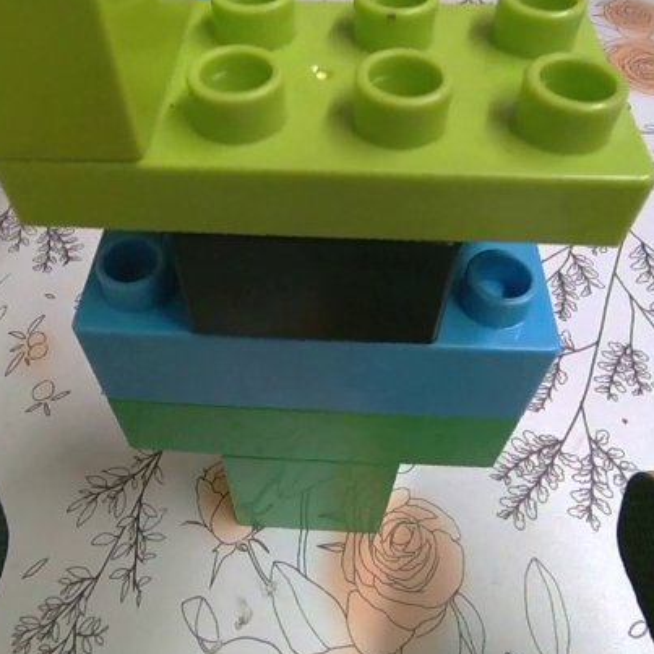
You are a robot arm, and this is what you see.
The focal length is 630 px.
Compared to the lime brick at <2, 20>, does the blue brick at <481, 370> lie to the left or the right in this wrist-camera image? Answer: right
Considering only up and down in the image, which one takes the gripper toward the lime brick at <2, 20>? Answer: up
Should the lime brick at <2, 20> go down or up in the frame in order to reach the blue brick at <481, 370>? Answer: down
Depth check: is the blue brick at <481, 370> closer to or farther from the camera than the lime brick at <2, 20> is? Answer closer or farther. Answer: farther
